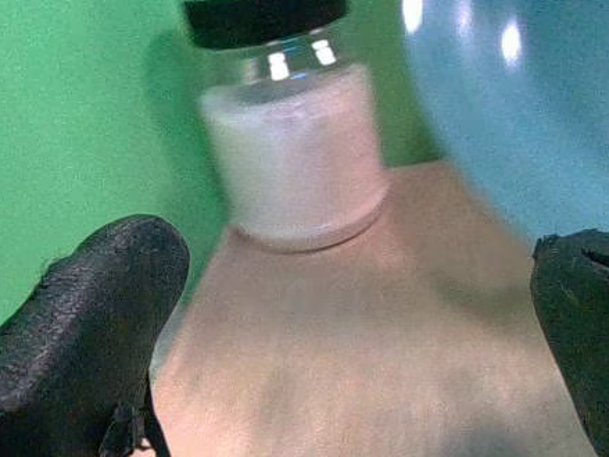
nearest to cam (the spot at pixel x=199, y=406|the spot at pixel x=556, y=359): The spot at pixel x=556, y=359.
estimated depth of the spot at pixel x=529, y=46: 236 mm.
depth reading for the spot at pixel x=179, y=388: 274 mm.
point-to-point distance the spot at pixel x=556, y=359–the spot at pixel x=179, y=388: 213 mm.
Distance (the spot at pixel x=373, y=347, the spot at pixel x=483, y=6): 160 mm.
